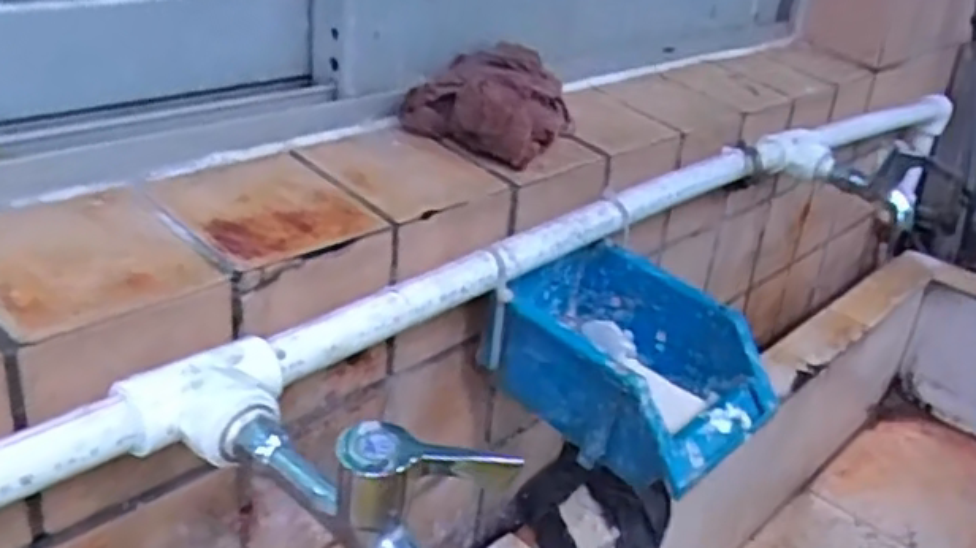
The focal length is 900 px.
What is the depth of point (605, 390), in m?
0.55
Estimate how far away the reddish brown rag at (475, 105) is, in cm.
62.9
